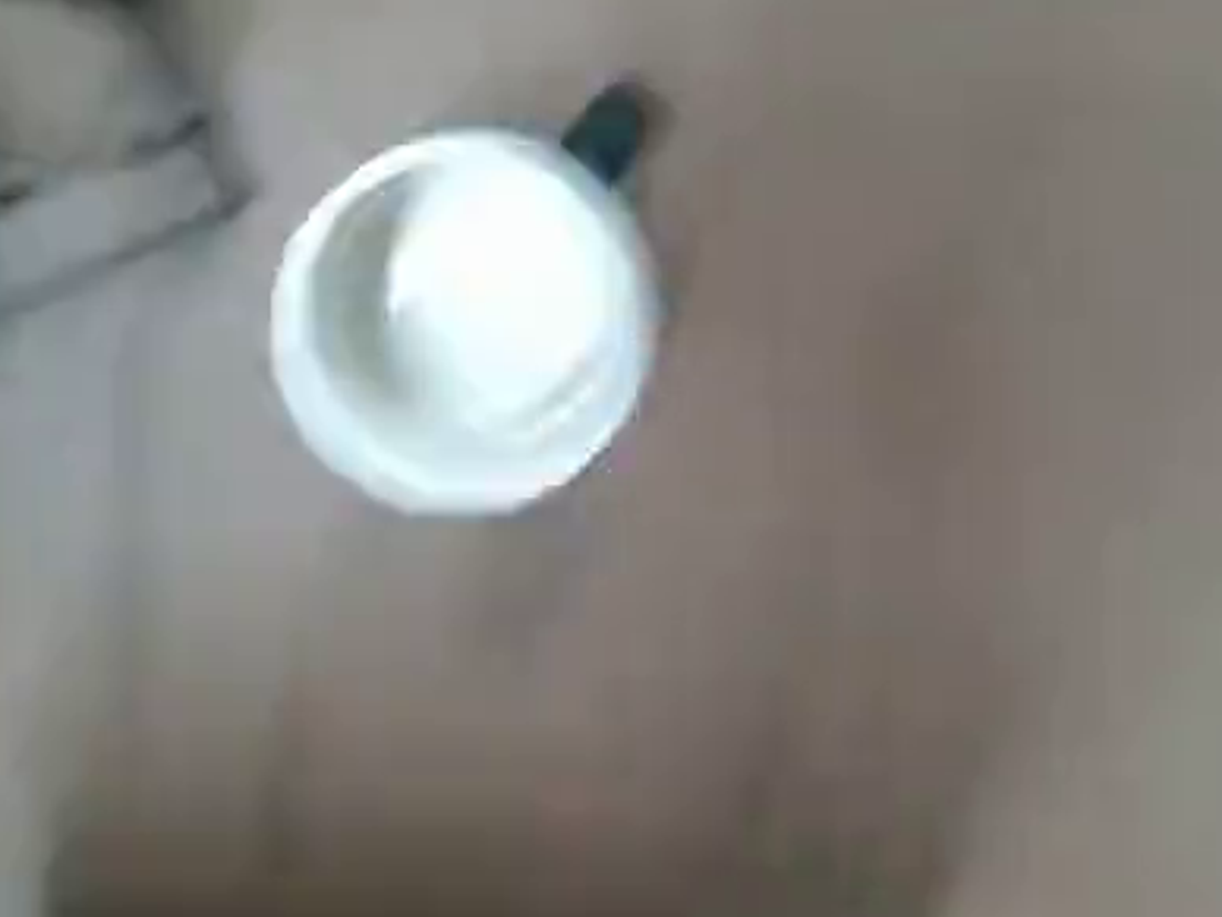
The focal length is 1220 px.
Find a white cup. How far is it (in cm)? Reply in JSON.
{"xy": [467, 291], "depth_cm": 39.3}
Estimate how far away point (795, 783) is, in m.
0.48
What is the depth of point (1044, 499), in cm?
45.1
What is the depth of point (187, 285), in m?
0.38
